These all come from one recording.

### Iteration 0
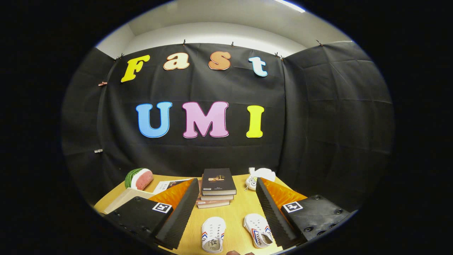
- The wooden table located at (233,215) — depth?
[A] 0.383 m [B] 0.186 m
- [A]

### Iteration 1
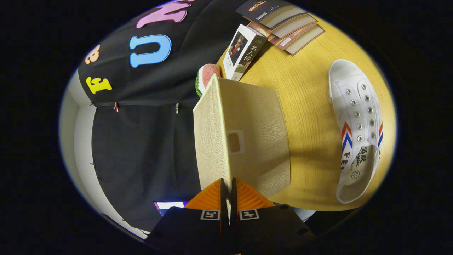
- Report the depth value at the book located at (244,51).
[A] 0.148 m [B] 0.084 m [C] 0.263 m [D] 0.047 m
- [C]
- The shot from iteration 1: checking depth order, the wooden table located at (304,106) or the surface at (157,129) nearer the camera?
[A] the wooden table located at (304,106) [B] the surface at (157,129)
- [A]
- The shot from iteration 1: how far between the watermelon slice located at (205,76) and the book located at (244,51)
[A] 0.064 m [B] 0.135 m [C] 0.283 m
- [C]
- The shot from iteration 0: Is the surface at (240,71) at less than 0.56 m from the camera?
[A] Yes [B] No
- [B]
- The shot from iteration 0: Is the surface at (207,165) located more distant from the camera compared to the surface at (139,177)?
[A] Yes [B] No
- [A]
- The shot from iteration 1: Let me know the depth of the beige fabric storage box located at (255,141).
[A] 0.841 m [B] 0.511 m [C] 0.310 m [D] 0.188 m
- [D]
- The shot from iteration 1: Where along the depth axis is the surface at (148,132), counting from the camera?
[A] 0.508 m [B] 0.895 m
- [B]
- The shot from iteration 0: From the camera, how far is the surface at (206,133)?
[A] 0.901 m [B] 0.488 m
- [A]
